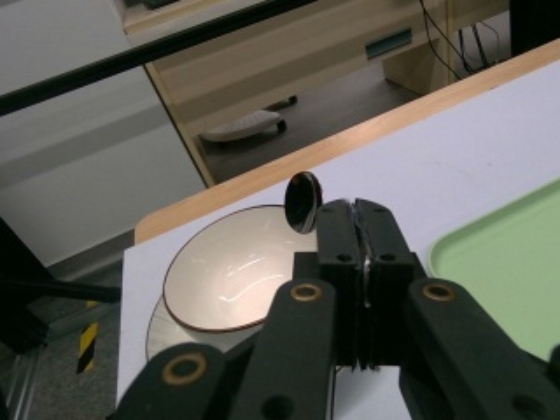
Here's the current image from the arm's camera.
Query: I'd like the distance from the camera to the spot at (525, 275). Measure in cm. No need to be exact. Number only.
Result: 26
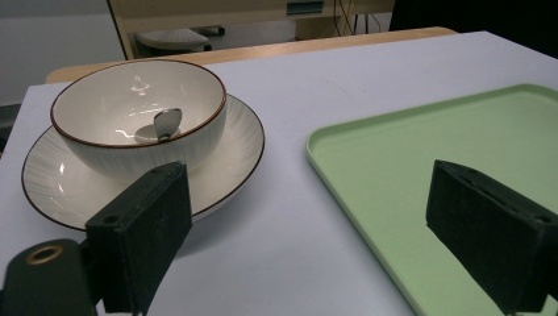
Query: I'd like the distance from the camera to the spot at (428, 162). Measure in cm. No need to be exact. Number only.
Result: 27
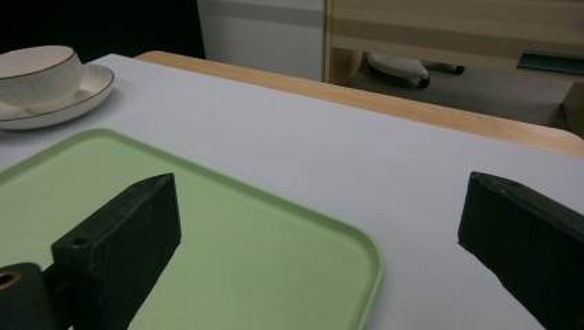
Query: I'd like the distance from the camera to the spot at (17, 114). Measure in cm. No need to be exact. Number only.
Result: 39
